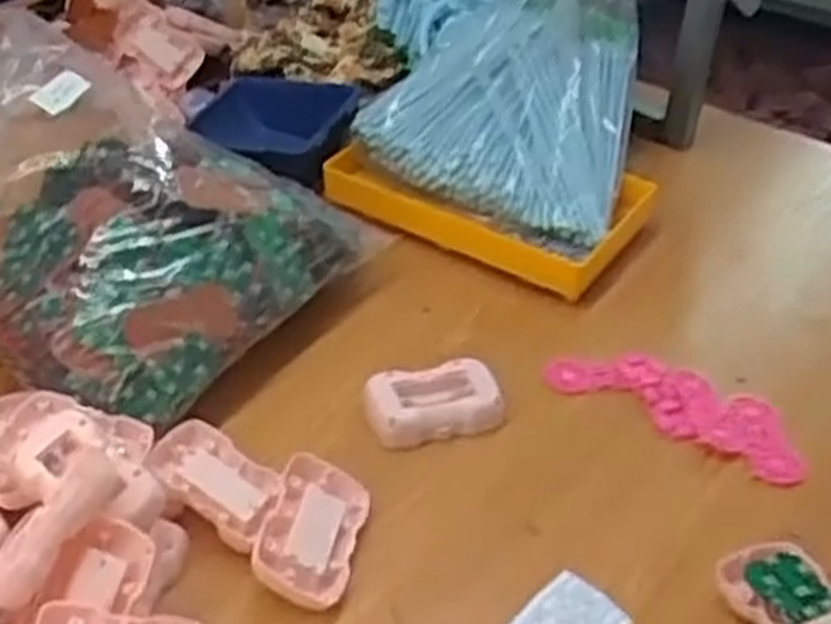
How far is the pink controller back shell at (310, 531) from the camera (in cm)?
64.3
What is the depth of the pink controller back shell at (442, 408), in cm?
74.1
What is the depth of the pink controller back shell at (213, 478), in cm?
67.0
